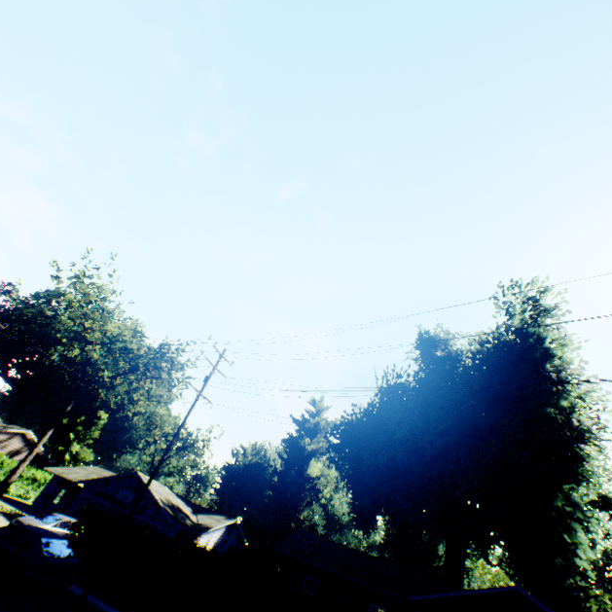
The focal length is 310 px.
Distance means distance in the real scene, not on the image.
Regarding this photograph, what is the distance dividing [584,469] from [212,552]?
108ft

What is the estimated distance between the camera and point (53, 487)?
33942 millimetres

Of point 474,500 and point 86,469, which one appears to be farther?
point 86,469

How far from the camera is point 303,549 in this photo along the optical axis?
25.5 meters

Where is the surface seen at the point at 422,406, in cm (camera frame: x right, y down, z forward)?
(918, 784, 2432)

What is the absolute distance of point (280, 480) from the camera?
4217 centimetres

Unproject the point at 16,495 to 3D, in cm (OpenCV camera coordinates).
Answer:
(-3567, 2338, 3827)

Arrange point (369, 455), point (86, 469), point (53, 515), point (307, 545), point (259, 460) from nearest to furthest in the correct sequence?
point (53, 515), point (307, 545), point (369, 455), point (86, 469), point (259, 460)

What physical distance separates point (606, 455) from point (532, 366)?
731 inches

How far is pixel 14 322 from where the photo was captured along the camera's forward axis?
63.2m

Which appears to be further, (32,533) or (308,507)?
(308,507)

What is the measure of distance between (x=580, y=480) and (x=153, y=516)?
37343 mm

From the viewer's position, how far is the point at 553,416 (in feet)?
78.5

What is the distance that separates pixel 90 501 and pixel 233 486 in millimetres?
37112

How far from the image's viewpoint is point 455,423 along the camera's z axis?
974 inches

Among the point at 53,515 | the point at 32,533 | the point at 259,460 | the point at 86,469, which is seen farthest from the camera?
the point at 259,460

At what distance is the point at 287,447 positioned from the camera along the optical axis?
43.6 metres

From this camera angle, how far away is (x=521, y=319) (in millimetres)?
28898

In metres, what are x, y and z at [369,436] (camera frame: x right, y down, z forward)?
(6.87, 14.05, 33.50)

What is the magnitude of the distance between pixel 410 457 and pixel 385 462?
3642mm

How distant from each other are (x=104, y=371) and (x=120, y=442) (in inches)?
1160

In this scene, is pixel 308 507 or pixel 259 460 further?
pixel 259 460

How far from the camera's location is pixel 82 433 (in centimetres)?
5998
